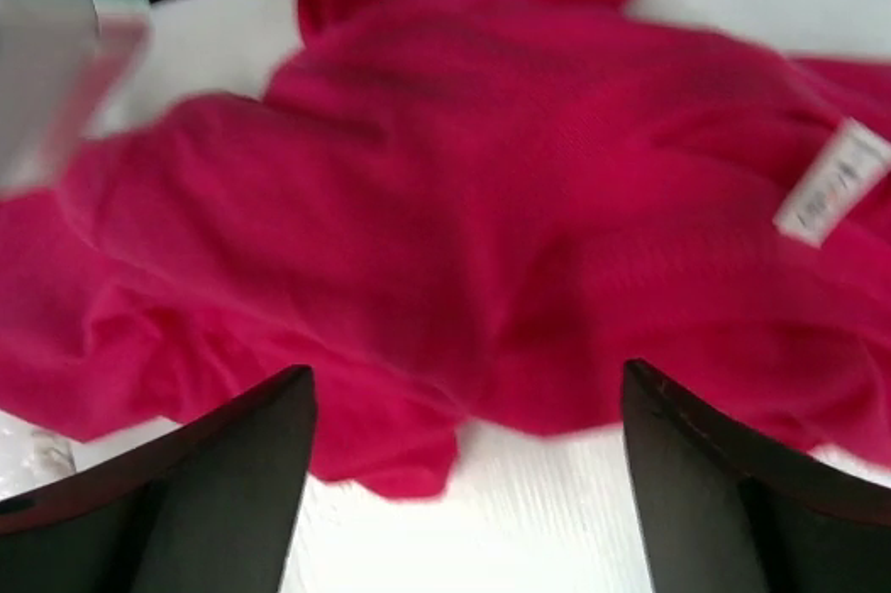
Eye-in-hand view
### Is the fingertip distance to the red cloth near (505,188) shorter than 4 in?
Yes.

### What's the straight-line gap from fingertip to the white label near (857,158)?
4.9 in.

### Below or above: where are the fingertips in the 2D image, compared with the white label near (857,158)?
Below.

